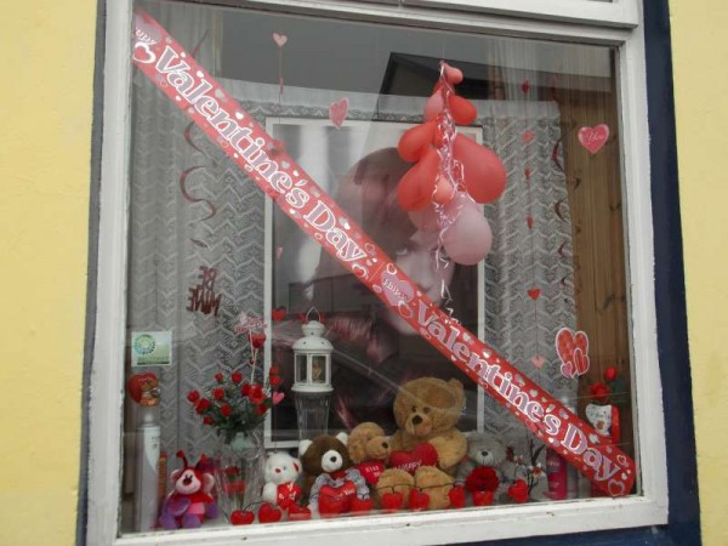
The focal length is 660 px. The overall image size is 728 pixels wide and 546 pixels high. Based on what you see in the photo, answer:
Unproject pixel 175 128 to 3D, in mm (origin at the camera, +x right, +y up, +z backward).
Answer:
(-646, 496, -2268)

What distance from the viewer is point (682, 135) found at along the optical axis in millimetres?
2281

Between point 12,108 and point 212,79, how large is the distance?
668 millimetres

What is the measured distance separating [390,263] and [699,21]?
1378 millimetres

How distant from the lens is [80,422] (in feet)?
5.80

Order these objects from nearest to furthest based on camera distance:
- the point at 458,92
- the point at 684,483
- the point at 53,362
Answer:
the point at 53,362
the point at 684,483
the point at 458,92

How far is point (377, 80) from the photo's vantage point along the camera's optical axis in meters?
2.65

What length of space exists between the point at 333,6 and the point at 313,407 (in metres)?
1.41

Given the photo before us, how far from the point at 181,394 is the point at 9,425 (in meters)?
0.62

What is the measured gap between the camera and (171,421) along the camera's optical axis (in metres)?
2.21

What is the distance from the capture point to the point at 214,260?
7.94 ft

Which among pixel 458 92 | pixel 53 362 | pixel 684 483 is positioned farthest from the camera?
pixel 458 92

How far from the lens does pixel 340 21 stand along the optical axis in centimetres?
226

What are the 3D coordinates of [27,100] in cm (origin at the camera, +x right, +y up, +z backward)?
(-93, 48, -183)

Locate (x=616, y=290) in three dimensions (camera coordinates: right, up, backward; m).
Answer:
(0.93, -0.06, -2.43)

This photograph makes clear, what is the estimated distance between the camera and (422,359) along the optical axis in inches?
101

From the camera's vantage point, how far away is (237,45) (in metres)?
2.38

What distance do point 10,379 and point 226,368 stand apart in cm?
79

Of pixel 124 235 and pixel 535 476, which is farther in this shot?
pixel 535 476

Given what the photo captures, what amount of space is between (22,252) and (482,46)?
1718mm

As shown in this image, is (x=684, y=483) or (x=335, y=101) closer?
(x=684, y=483)

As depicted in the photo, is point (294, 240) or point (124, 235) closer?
point (124, 235)

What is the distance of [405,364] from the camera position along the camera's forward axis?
2.58 m
